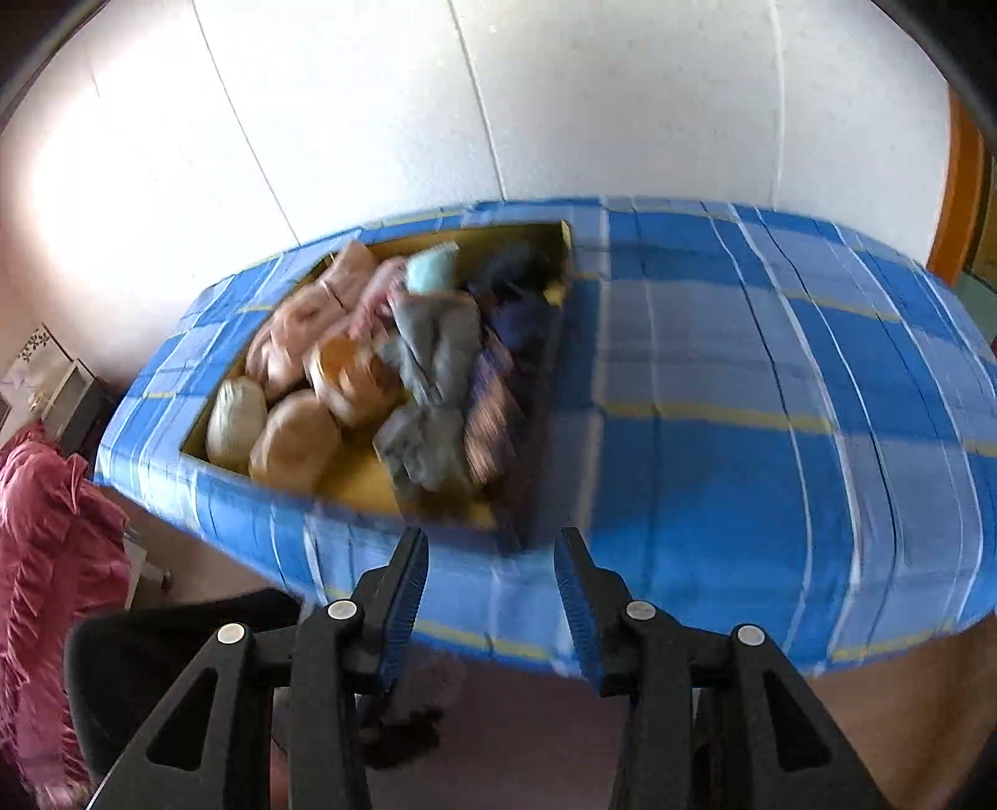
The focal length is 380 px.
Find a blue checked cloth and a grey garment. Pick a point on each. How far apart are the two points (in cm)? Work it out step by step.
Blue checked cloth: at (773, 428), depth ≈ 18.4 cm
Grey garment: at (420, 442), depth ≈ 19.5 cm
Difference in the image plane ≈ 20.5 cm
Depth difference = 19.5 - 18.4 = 1.1 cm
Straight-line distance = √(difference in the image plane² + depth difference²) = √(20.5² + 1.1²) = 20.5 cm
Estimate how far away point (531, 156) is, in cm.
40.6
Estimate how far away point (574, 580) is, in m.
0.093
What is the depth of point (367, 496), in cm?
22.9
